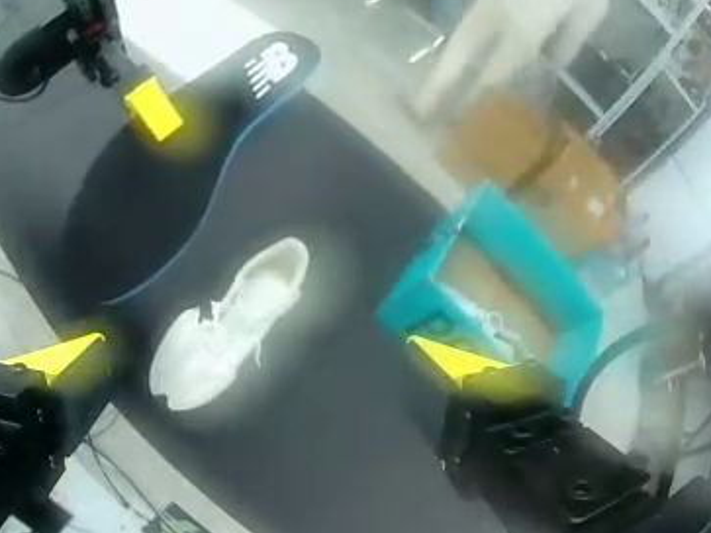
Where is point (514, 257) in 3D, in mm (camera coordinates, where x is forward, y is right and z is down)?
(824, 334, -7)

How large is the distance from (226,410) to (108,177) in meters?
0.401

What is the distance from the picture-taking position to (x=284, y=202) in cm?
71.8

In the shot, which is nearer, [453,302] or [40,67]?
[40,67]

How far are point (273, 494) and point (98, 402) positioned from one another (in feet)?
1.684

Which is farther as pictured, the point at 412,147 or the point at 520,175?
the point at 412,147

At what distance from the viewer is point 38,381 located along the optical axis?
0.064 metres

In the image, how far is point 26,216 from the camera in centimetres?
48.8

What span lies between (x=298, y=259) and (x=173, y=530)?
1033 mm

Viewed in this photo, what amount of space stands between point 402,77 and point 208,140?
8.249 feet

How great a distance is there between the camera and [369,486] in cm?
58.2

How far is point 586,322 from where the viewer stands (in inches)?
31.65

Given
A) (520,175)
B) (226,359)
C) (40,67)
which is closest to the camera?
(40,67)

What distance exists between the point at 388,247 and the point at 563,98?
8.043 ft

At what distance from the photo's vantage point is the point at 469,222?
0.830 metres

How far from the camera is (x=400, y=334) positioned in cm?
70.3

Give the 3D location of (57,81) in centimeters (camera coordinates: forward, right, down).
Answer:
(59.4, -57.4, -35.1)

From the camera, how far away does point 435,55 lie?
9.141 feet

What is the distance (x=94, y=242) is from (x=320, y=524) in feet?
1.681

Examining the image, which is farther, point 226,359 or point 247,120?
point 226,359

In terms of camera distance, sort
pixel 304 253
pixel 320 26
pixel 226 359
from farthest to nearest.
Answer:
pixel 320 26 > pixel 304 253 > pixel 226 359

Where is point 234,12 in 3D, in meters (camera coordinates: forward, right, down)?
(0.749, -0.246, -0.549)

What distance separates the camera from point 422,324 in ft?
2.149
